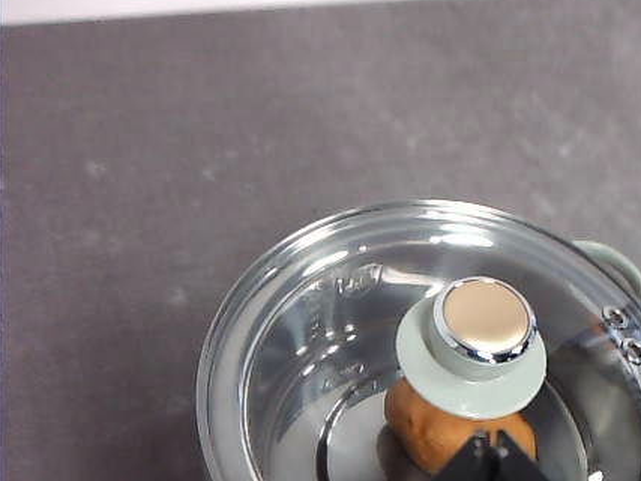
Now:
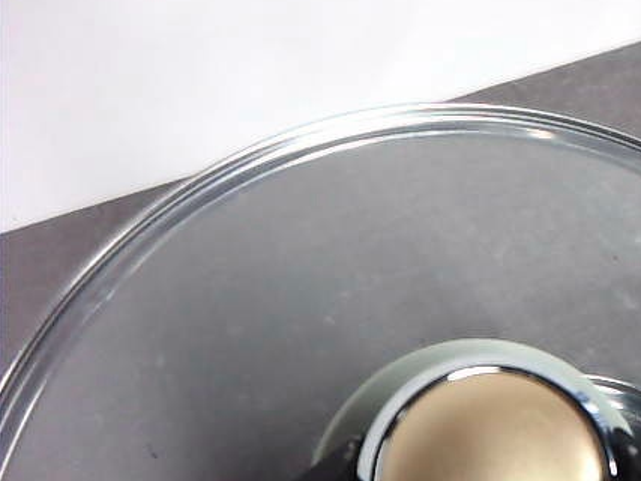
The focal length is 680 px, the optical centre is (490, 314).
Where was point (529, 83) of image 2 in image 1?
[469, 3]
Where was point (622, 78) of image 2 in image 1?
[562, 14]
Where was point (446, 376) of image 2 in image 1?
moved
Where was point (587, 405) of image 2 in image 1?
moved
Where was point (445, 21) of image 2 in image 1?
out of view
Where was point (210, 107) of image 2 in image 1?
out of view
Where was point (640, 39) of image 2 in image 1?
out of view
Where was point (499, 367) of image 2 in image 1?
moved
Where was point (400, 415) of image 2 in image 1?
moved
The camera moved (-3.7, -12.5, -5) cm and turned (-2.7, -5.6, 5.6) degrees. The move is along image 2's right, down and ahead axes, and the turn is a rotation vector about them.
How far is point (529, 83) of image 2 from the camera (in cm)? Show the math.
In image 1: (469, 3)
Lens distortion: small
Corrected for the turn = (469, 3) rotated by (2.7, 5.6, -5.6) degrees = (503, -36)
Shift in y = -36 - 83 = -119 px
Pixels from centre = -36 - 314 = -350 px
Depth = (focal length × move down - pixels from centre × move ahead) / shift = (680 × (-12.5) - (-350) × (-5)) / (-119) = (-8500 - 1750) / (-119) = -10250 / (-119) = 86.1 cm
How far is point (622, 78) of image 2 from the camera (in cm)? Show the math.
In image 1: (562, 14)
Lens distortion: small
Corrected for the turn = (562, 14) rotated by (2.7, 5.6, -5.6) degrees = (600, -39)
Shift in y = -39 - 78 = -117 px
Pixels from centre = -39 - 314 = -353 px
Depth = (focal length × move down - pixels from centre × move ahead) / shift = (680 × (-12.5) - (-353) × (-5)) / (-117) = (-8500 - 1765) / (-117) = -10265 / (-117) = 87.7 cm
